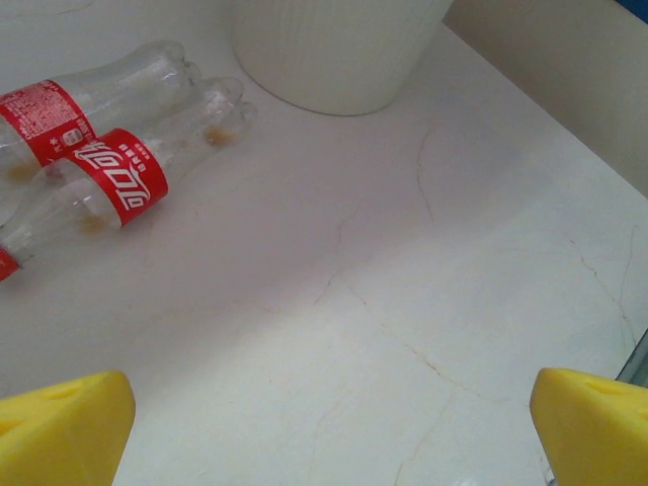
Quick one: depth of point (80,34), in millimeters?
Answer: 412 millimeters
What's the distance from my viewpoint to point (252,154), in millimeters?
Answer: 390 millimeters
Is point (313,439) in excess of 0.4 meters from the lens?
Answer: nope
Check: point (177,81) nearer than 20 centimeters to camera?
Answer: nope
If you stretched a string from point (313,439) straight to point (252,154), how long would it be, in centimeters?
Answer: 25.9 centimeters
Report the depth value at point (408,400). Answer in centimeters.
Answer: 30.6 centimeters
